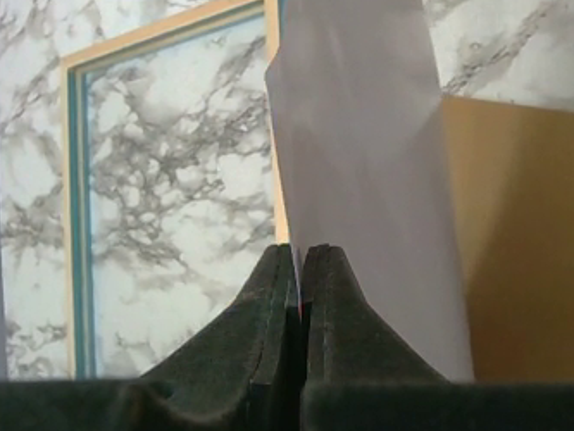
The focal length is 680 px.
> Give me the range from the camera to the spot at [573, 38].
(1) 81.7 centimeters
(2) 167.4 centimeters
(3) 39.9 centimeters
3
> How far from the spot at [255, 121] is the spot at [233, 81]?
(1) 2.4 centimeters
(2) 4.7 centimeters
2
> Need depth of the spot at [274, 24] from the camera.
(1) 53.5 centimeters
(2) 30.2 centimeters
1
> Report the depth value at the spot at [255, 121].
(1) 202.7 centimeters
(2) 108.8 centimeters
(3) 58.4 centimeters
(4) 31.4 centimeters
3
